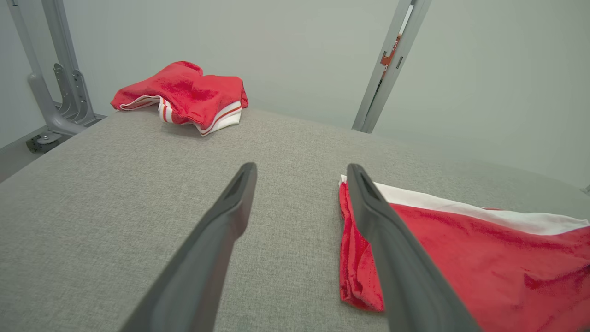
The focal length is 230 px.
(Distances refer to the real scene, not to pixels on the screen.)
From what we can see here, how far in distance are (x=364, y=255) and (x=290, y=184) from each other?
11.7 centimetres

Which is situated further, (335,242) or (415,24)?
(415,24)

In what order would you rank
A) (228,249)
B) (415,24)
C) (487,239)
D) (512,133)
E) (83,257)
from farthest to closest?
(512,133) → (415,24) → (487,239) → (83,257) → (228,249)

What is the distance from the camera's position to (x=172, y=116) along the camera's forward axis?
30.8 cm

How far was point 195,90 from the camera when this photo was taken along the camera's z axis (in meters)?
0.369

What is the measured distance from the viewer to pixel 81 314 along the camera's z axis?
0.483 feet

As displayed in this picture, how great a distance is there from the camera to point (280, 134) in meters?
0.380

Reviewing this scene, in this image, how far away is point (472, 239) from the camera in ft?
0.792

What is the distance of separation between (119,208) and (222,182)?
0.101 m

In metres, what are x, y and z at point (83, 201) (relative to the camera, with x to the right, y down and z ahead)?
(-0.208, 0.042, 0.214)

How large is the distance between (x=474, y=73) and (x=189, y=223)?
850mm

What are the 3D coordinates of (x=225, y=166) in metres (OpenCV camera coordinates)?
(-0.088, 0.010, 0.287)

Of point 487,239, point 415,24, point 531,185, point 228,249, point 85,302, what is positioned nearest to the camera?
point 228,249

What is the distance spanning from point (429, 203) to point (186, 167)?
303mm

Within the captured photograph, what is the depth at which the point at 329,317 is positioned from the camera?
0.176m

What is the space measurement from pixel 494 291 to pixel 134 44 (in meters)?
0.967

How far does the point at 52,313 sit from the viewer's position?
0.469ft

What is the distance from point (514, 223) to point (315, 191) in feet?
0.777

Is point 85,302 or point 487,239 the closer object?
point 85,302

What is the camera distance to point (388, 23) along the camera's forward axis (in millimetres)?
612

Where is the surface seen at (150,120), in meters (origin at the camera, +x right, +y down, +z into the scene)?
(-0.231, -0.061, 0.355)

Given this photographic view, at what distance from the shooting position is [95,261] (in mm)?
174

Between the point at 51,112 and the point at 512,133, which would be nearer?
the point at 51,112
